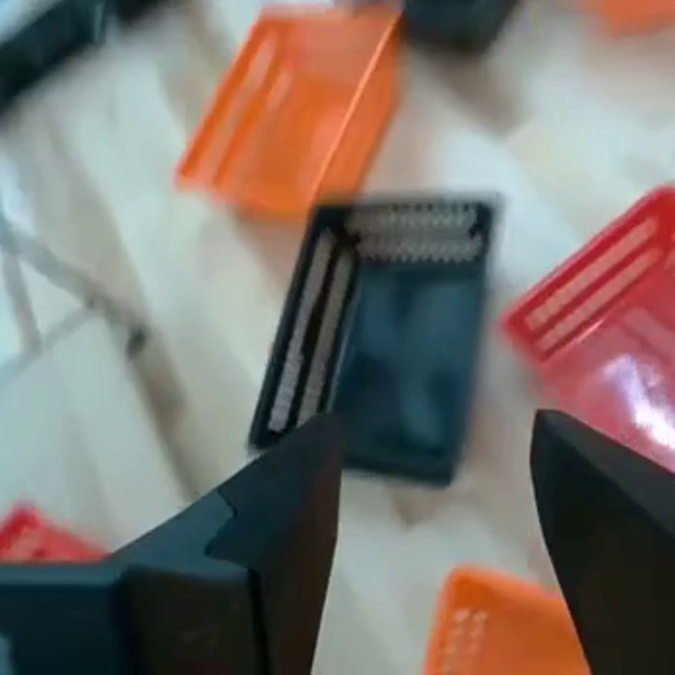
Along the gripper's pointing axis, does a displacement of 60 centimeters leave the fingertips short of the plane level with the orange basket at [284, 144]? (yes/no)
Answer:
no
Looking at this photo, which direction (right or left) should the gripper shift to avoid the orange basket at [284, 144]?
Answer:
right
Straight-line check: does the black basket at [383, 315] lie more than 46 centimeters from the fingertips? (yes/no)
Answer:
no
